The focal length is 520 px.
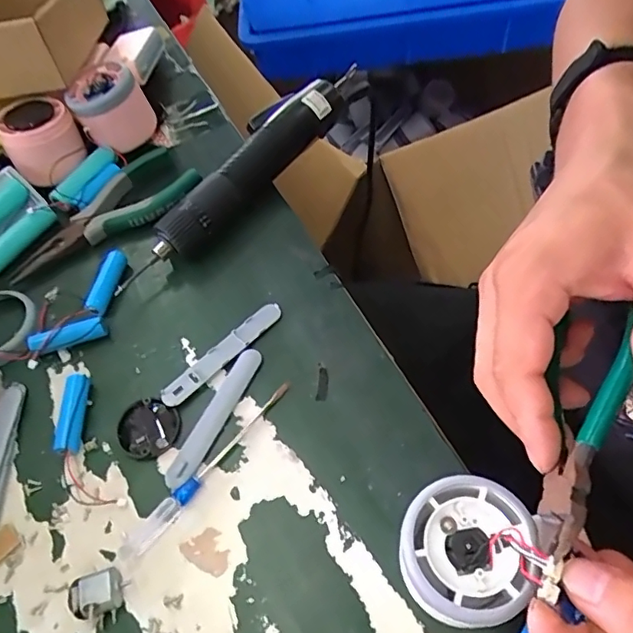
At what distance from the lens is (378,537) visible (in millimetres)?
275

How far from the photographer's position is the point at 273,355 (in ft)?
1.11

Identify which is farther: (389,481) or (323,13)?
(323,13)

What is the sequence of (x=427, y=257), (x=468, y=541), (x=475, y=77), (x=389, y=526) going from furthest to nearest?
(x=475, y=77)
(x=427, y=257)
(x=389, y=526)
(x=468, y=541)

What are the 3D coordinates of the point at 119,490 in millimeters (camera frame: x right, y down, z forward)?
(-112, 99, 298)

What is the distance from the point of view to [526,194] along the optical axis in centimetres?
62.7

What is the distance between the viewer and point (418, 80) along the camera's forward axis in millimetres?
1000

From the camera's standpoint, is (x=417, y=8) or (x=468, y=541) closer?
(x=468, y=541)

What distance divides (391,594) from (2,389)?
271 mm

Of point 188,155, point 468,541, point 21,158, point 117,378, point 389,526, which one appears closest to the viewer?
point 468,541

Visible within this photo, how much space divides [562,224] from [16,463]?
32.5 centimetres

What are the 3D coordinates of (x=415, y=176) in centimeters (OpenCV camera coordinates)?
(11.4, -16.0, 59.8)

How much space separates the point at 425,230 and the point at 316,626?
46.1cm

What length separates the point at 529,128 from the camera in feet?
2.00

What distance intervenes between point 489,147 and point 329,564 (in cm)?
51.0

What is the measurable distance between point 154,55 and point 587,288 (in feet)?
1.52

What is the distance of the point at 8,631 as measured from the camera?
26.4 centimetres

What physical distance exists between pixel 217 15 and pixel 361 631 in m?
0.87

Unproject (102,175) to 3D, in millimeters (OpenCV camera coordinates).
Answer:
(-177, -117, 432)

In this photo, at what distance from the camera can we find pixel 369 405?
31.7 centimetres

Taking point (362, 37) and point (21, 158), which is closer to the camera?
point (21, 158)

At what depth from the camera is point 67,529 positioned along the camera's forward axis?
289 millimetres

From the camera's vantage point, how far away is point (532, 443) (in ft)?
0.73
